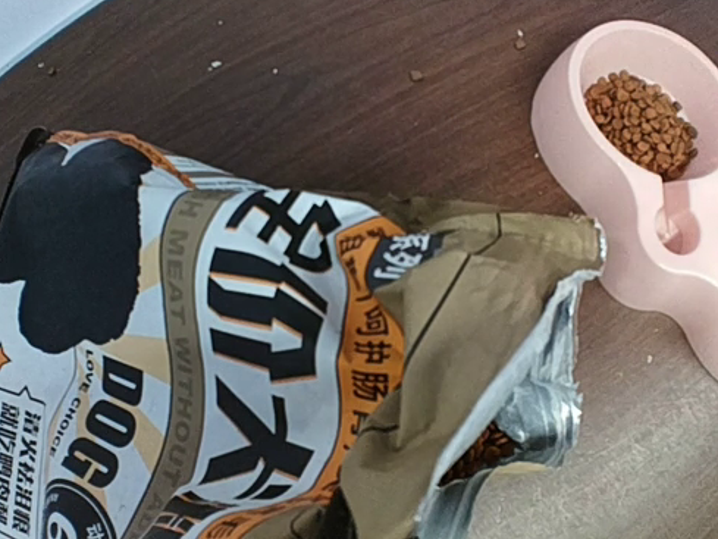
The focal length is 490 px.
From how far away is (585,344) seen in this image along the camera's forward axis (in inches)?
11.65

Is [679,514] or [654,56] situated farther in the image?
[654,56]

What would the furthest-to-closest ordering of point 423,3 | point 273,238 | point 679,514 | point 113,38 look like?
point 113,38
point 423,3
point 679,514
point 273,238

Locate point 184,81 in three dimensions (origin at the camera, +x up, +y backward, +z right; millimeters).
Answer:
(156, -376, -147)

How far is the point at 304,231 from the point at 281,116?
225mm

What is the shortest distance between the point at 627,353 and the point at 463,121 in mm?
198

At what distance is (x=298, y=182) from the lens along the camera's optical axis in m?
0.342

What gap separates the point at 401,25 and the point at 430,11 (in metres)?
0.029

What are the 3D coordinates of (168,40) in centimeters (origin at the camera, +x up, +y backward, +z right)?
(20.5, -39.0, -17.3)

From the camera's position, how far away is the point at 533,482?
0.917ft

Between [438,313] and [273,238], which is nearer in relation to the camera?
[438,313]

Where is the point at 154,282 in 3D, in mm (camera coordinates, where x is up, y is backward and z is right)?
(-5, -158, -69)

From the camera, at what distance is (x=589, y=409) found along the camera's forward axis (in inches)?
11.26

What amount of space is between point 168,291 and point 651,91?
358 mm

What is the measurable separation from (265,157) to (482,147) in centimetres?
15.7

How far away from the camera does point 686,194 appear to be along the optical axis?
0.261m

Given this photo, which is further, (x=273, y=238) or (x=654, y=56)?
(x=654, y=56)

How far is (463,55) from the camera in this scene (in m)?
0.354

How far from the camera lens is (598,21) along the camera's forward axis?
35.0cm

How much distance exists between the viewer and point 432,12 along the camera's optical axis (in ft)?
1.201

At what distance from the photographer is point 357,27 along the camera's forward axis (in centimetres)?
37.0

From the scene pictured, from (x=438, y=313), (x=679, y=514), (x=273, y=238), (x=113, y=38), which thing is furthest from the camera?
(x=113, y=38)

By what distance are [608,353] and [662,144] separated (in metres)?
0.150
